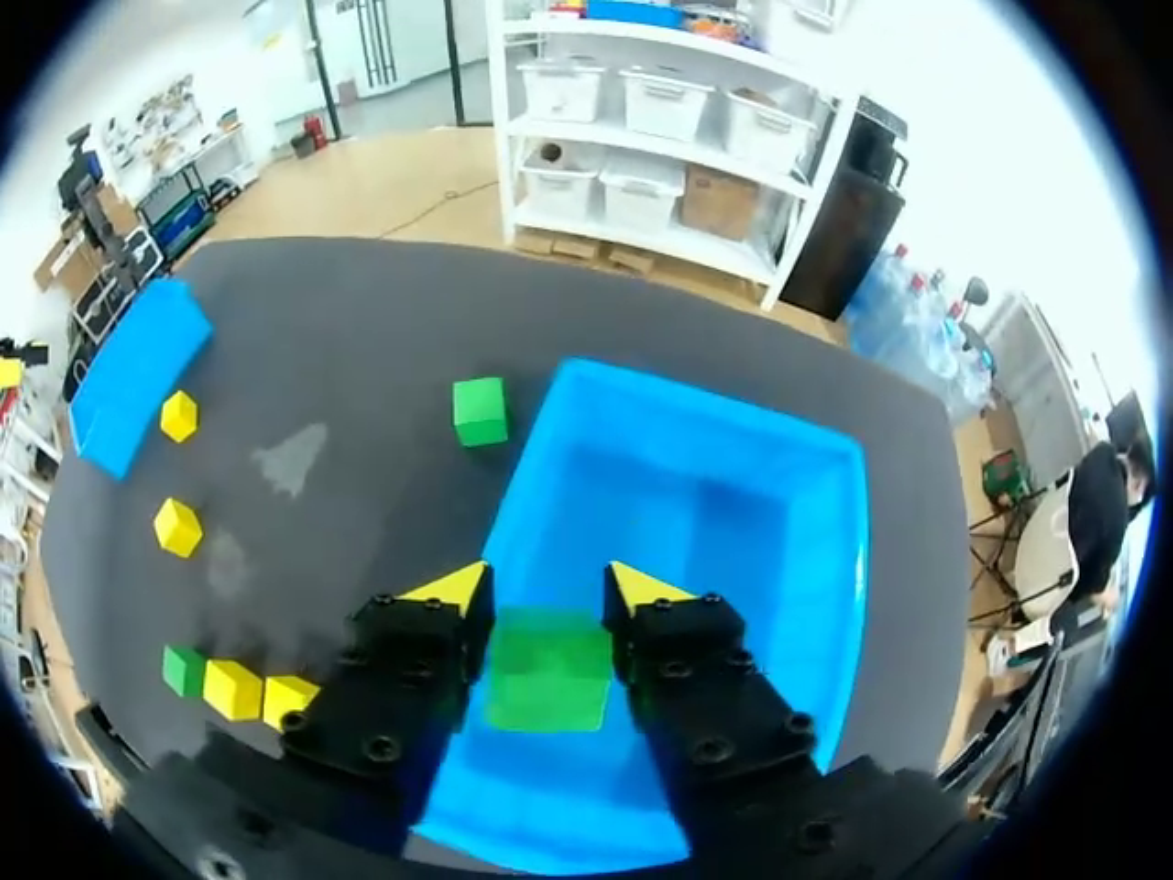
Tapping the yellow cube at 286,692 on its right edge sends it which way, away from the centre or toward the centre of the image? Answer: away from the centre
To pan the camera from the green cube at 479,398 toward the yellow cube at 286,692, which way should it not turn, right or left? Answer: right
